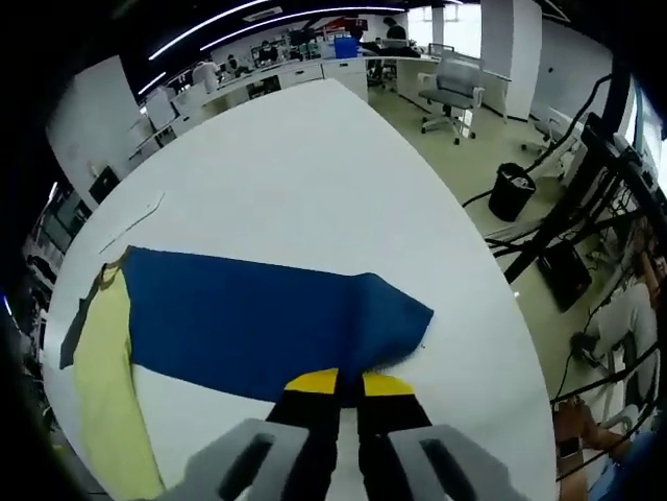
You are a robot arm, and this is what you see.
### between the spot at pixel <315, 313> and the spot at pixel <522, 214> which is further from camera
spot at pixel <522, 214>

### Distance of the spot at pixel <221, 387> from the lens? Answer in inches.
5.5

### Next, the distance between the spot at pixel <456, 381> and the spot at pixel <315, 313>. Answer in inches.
4.5

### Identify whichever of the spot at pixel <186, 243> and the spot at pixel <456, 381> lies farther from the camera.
spot at pixel <186, 243>

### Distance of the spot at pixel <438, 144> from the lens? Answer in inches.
64.0

